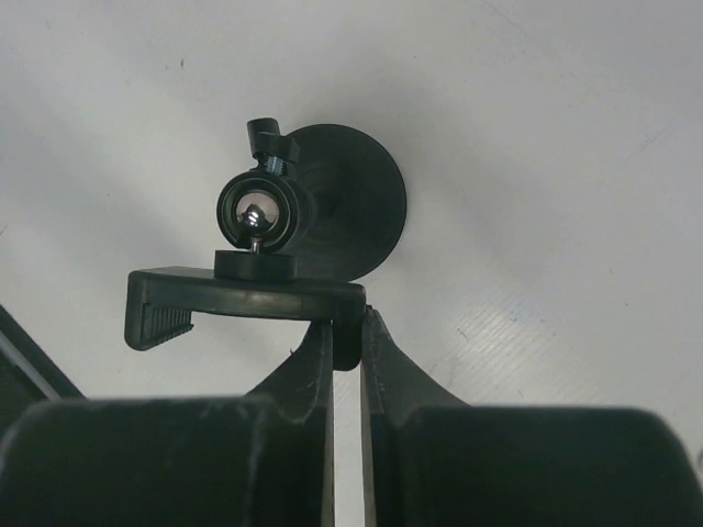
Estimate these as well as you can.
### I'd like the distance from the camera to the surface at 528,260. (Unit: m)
0.294

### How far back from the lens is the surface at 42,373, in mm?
380

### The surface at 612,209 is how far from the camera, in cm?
28.2

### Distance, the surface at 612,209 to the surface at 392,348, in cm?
24.7

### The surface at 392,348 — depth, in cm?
10.5

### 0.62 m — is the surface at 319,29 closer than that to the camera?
Yes

